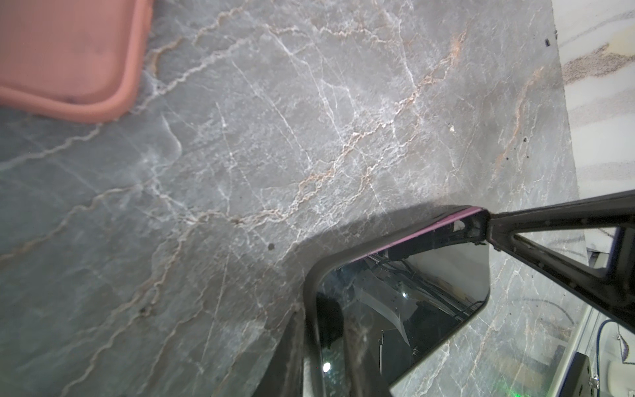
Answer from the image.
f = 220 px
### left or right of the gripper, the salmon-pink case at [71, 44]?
left

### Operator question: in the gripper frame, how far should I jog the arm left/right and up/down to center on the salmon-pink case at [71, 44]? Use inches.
left: 2.9 / up: 3.8

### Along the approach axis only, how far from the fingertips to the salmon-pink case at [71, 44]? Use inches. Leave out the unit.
0.6

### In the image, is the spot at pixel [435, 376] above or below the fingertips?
below

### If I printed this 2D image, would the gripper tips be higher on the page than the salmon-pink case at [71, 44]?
no

